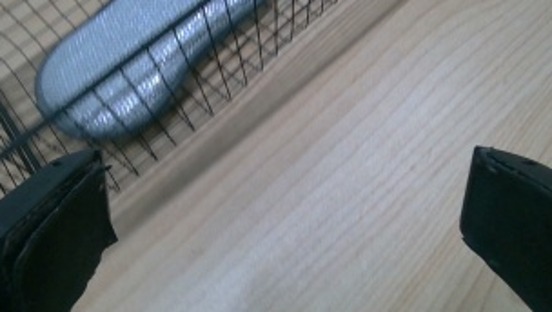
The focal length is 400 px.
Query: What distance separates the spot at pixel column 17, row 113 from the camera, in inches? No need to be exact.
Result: 10 in
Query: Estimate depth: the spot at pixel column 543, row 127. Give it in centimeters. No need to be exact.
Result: 21 cm
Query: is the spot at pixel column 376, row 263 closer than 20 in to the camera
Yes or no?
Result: Yes
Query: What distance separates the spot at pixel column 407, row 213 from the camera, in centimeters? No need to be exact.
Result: 20 cm
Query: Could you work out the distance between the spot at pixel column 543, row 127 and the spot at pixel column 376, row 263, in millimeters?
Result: 109 mm
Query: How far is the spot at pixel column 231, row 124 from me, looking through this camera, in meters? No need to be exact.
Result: 0.23 m
